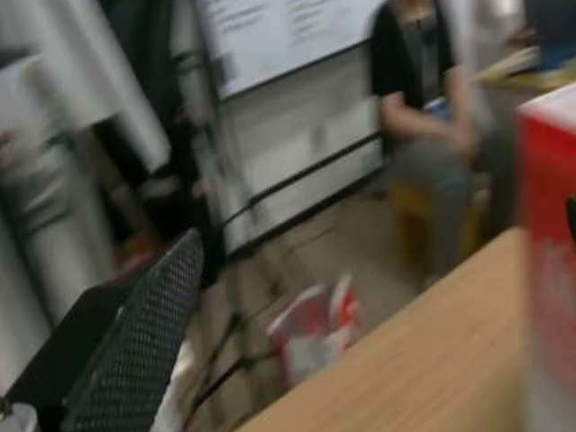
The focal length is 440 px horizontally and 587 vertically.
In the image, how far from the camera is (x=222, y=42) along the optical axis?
223.8 centimetres

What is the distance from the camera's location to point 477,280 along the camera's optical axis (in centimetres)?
65.7

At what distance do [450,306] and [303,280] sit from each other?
5.355ft

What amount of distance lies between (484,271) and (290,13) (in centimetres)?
192.8

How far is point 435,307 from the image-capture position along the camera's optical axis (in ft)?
2.13

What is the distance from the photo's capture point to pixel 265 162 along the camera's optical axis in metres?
2.64

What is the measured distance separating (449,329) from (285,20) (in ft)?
6.52

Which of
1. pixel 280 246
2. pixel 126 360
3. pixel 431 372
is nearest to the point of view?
pixel 126 360

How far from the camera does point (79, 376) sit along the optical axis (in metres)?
0.08

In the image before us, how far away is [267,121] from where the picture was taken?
2.59 meters

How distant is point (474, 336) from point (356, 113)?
93.57 inches

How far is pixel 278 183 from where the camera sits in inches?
106.23

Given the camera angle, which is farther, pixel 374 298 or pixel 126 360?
pixel 374 298

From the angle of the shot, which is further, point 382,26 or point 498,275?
point 382,26

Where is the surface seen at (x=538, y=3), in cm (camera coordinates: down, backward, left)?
(-45.3, -114.4, -71.1)

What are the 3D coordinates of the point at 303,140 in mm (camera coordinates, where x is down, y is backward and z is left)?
(-351, -2721, -102)

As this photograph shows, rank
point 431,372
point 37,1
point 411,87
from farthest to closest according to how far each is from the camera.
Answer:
point 411,87 > point 37,1 > point 431,372

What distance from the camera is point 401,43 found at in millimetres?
1647

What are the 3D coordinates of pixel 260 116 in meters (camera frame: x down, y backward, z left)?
(-0.431, -2.568, 0.148)

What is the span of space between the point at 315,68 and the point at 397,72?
3.430ft

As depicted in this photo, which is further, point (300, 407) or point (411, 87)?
point (411, 87)

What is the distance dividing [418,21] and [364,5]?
39.42 inches

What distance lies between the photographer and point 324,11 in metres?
2.44
